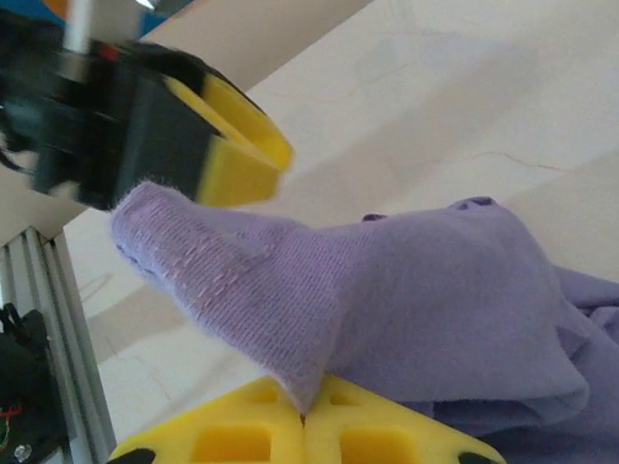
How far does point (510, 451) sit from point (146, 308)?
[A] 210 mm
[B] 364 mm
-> [B]
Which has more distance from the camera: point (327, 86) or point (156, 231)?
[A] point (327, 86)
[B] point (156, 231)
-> [A]
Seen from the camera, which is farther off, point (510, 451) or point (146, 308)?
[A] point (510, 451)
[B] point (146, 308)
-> [B]
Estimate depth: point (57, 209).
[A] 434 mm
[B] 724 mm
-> [B]
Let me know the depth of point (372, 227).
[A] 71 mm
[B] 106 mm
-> [B]
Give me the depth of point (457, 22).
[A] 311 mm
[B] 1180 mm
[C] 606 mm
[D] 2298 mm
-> [C]
